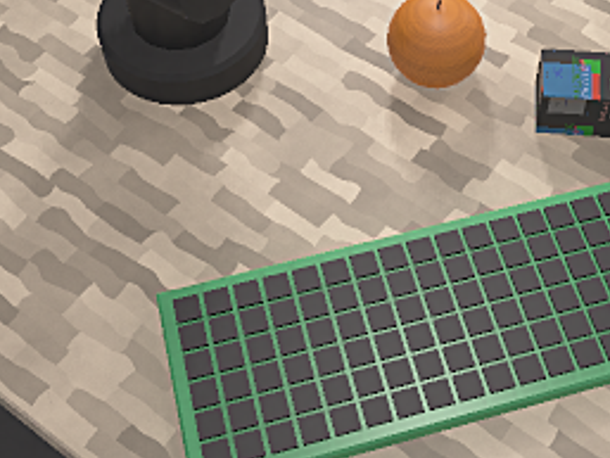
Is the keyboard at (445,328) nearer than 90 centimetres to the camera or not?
Yes
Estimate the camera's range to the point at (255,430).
About 66.6 centimetres
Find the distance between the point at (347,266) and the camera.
About 71.6 centimetres
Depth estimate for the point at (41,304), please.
About 73.3 centimetres
